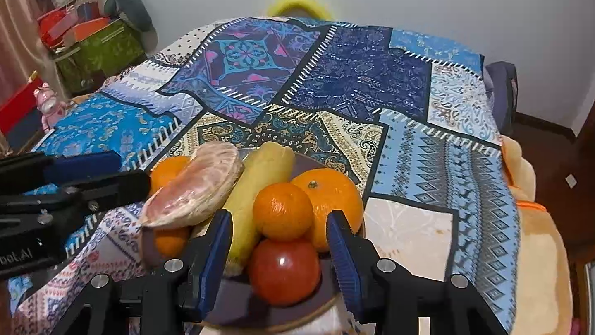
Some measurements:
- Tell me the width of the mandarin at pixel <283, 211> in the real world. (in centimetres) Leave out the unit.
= 3.7
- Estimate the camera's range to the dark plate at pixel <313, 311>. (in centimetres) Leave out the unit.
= 14.5
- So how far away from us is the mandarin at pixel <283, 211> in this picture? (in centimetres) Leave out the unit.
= 14.6
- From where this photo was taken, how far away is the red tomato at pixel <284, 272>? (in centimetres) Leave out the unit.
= 14.2
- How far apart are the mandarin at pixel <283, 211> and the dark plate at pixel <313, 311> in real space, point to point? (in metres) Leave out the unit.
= 0.073
